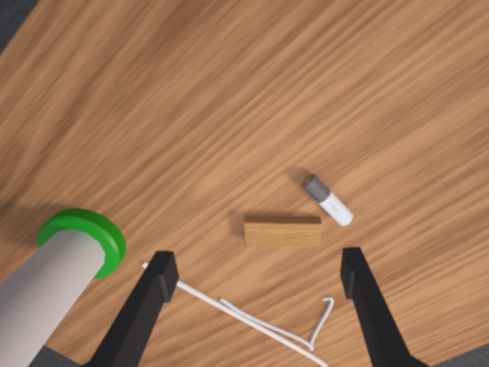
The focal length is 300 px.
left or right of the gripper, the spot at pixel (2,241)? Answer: left
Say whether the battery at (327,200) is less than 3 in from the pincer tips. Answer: no
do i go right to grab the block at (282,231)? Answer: yes
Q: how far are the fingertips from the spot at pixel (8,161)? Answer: 32.8 cm
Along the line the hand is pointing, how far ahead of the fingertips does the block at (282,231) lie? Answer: 16.7 cm
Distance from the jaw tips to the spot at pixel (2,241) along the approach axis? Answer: 18.8 cm
